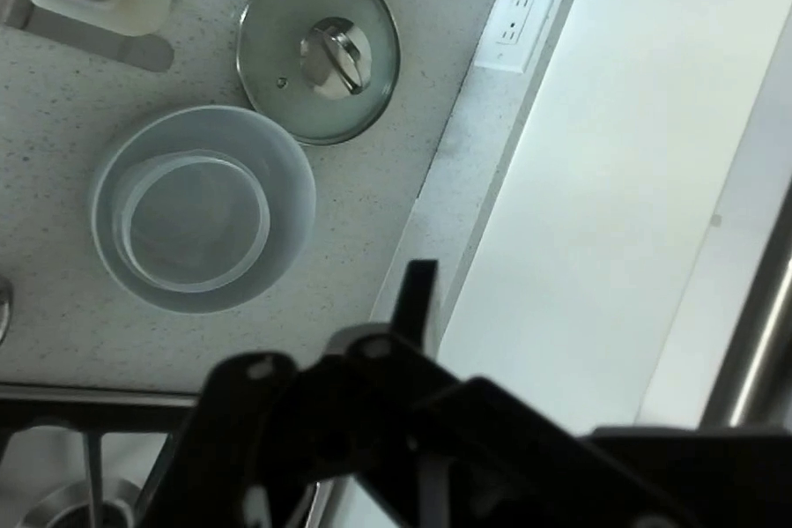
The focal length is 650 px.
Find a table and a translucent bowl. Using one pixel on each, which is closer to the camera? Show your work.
Table: at (26, 184), depth ~ 49.6 cm
Translucent bowl: at (289, 211), depth ~ 59.2 cm
Depths: 49.6 < 59.2
Answer: table
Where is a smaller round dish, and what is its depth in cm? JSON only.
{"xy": [198, 219], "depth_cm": 55.1}
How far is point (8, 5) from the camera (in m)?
0.459
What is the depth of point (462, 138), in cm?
75.3
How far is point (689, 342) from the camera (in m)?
0.181
